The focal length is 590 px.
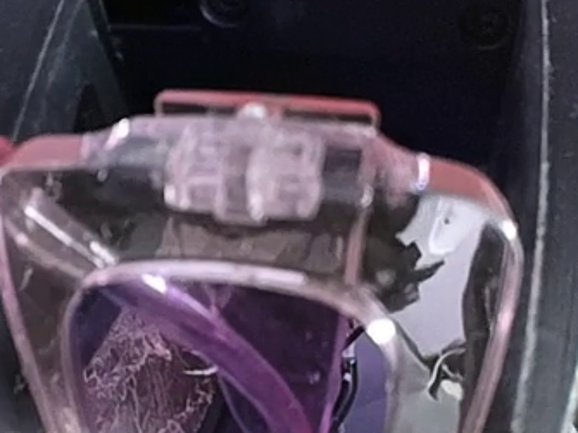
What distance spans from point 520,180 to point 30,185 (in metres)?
0.05

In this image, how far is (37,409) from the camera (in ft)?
0.22

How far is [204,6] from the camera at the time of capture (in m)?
0.09

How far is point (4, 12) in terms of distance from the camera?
0.08m

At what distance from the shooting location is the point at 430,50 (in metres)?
0.09

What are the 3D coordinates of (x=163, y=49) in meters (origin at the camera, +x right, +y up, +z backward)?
(-0.021, 0.028, -0.094)

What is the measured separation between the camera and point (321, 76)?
9.2 cm

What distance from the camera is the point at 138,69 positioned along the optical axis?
0.317 ft

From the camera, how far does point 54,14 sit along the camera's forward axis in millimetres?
76

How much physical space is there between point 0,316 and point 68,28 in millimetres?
41

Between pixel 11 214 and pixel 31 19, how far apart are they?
3.6 centimetres

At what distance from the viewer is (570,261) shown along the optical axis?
0.06m

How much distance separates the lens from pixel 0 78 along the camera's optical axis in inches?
2.91

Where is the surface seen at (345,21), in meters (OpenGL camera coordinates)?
(0.009, 0.029, -0.086)

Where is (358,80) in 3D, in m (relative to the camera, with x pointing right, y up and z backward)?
(0.011, 0.021, -0.091)
